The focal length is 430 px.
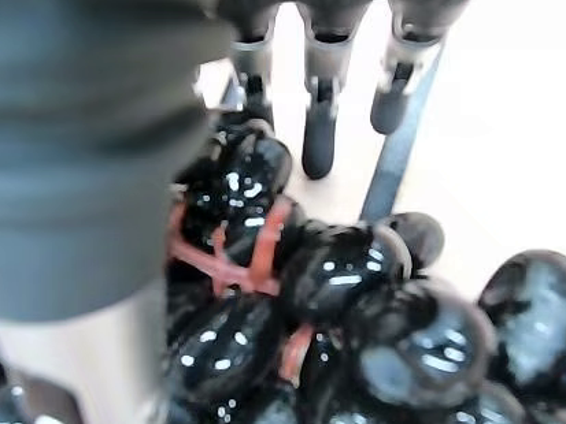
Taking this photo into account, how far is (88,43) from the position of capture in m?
0.044

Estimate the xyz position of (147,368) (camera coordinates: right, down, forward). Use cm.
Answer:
(-2.3, 2.7, 7.0)

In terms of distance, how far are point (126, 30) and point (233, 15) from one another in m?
0.055

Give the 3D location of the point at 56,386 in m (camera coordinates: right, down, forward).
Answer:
(-0.035, 0.027, 0.064)

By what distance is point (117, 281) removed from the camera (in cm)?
5.9

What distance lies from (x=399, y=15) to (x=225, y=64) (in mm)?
91

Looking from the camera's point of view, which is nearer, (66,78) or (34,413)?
(66,78)

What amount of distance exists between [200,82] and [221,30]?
134mm

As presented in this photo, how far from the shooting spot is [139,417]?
7.3 centimetres

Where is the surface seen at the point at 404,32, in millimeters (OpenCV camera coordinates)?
(31, -45, 114)

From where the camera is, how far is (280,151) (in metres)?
0.117

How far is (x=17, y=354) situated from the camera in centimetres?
6.1

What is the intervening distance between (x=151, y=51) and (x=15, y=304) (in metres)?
0.038

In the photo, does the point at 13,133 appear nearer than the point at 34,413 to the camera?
Yes

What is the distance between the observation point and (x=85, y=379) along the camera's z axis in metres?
0.065

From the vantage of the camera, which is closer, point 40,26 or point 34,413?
point 40,26

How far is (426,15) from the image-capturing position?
3.94 inches

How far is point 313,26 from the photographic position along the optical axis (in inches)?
4.42

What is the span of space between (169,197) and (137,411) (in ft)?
0.132

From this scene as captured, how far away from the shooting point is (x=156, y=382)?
2.90 inches
